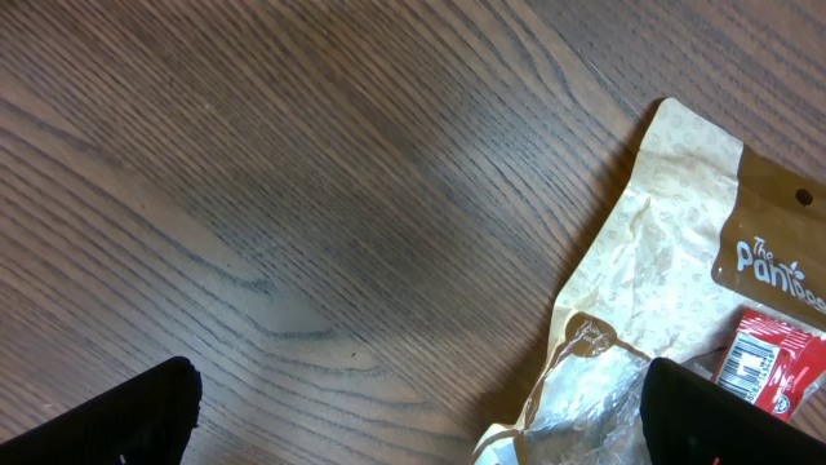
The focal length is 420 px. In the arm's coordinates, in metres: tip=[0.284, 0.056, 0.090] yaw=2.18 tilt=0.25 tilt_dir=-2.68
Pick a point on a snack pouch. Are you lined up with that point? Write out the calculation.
Snack pouch: pixel (706, 249)
Where the gripper would land: (403, 262)
Offset right in the picture ≈ 0.122 m
Offset up in the picture ≈ 0.012 m
Picture right, in the arm's axes = (cos(yaw), sin(yaw)) = (cos(2.18), sin(2.18)) = (-0.572, 0.820)
Picture up, in the arm's axes = (-sin(yaw), cos(yaw)) = (-0.820, -0.572)
Move = offset right × picture right + offset up × picture up = 0.122 × (-0.572, 0.820) + 0.012 × (-0.820, -0.572) = (-0.080, 0.093) m
Goal = tip + move = (0.284, 0.056) + (-0.080, 0.093) = (0.204, 0.149) m
Distance to move = √((-0.080)² + 0.093²) = 0.123 m
Lined up (within 0.02 m)? 0.123 ≥ 0.02, so no
